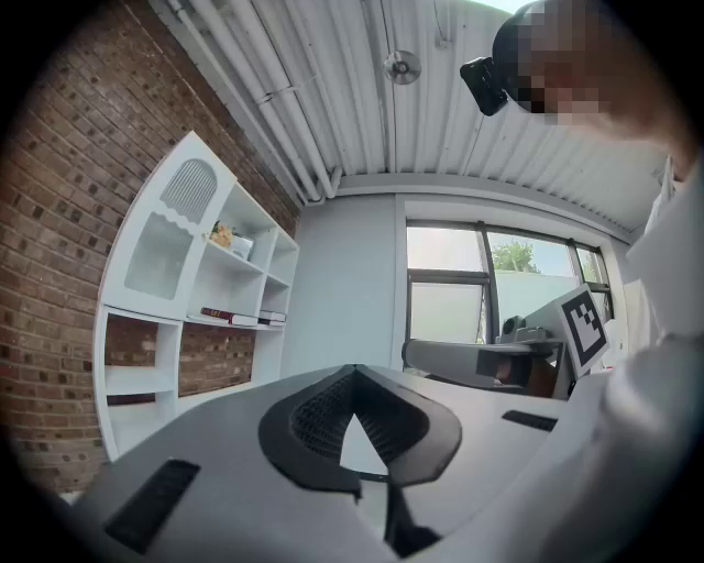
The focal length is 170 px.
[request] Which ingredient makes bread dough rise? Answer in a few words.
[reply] Yeast, usually
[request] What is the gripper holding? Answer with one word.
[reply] Nothing
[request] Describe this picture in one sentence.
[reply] A fisheye view past a gripper shows a room with a brick wall, a white shelf unit, windows, a corrugated ceiling and a person at the right whose face is blurred out.
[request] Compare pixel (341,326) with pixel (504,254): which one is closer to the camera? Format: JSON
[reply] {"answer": "pixel (341,326)"}
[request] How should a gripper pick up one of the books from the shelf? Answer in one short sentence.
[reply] Grip it firmly by its spine or closed edges so the pages don't flop open.
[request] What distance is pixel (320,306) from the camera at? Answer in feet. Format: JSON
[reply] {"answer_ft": 4.6}
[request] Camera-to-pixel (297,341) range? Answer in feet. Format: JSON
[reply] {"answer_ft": 4.4}
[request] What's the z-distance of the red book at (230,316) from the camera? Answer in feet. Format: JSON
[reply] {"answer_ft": 2.1}
